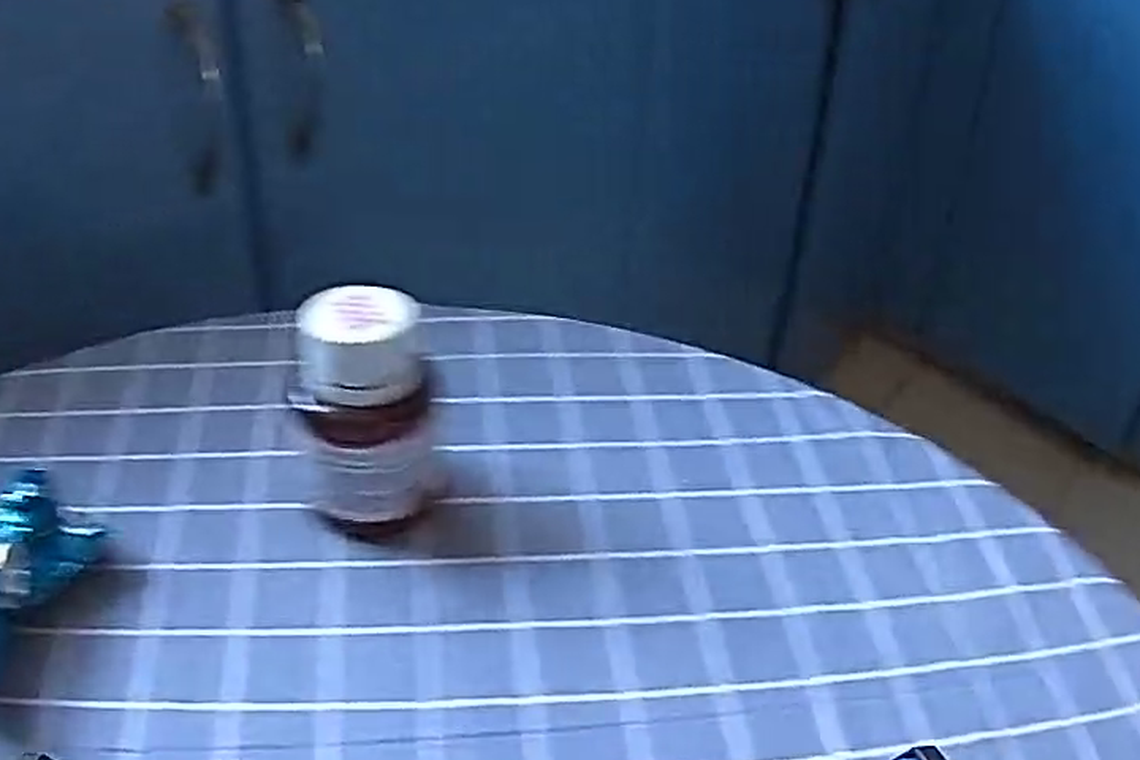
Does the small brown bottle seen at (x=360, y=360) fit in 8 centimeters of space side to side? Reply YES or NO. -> YES
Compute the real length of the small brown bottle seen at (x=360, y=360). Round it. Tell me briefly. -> Roughly 8 centimeters at its longest.
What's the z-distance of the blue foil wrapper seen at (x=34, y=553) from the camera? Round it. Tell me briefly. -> Depth: 27 centimeters.
